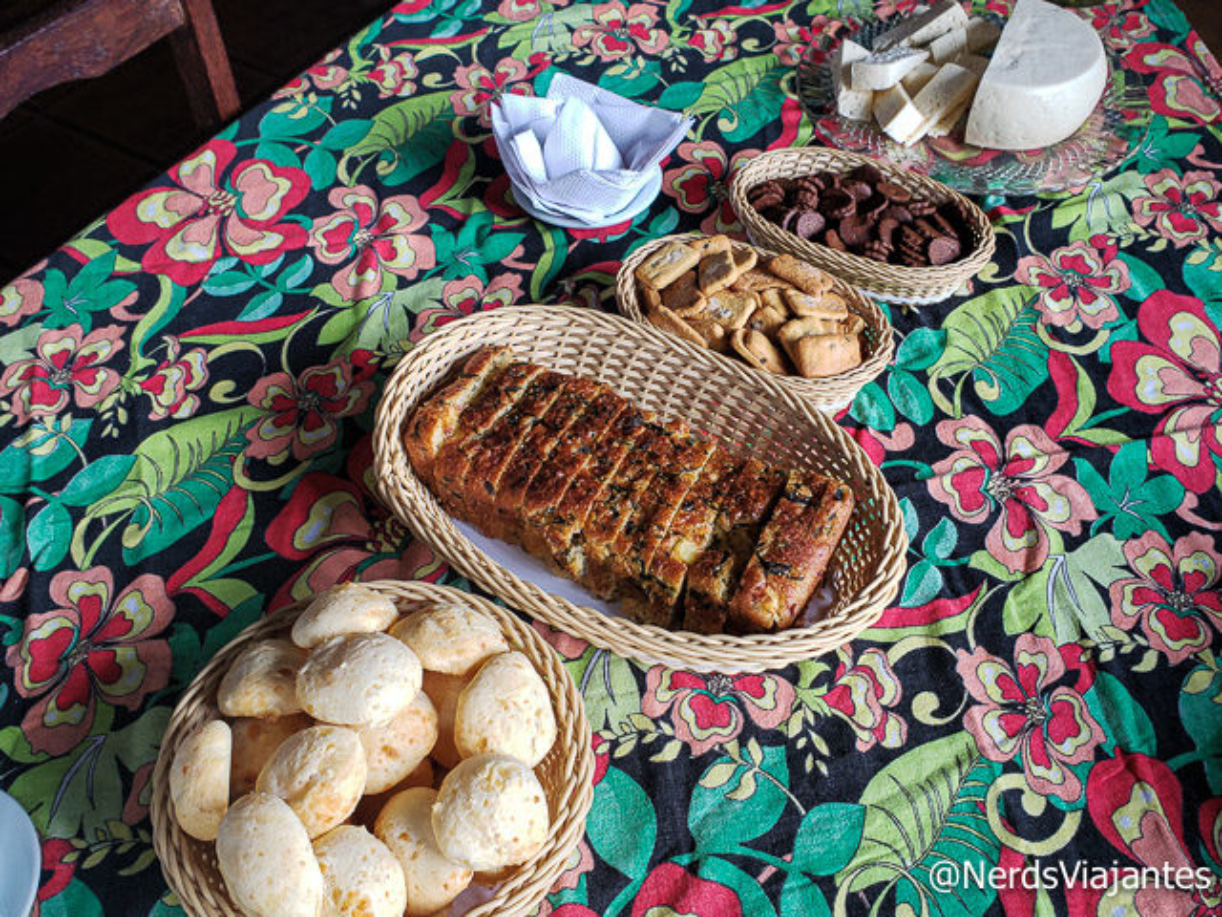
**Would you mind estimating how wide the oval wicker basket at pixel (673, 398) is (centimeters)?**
Roughly 20.1 cm

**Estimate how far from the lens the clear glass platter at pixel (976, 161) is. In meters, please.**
Roughly 0.979 m

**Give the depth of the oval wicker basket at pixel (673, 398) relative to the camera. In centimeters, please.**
Roughly 78.3 cm

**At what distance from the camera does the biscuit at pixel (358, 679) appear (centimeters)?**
Roughly 55.6 cm

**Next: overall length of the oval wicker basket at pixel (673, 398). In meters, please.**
Roughly 0.348 m

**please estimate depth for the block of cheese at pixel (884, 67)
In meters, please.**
Roughly 0.971 m

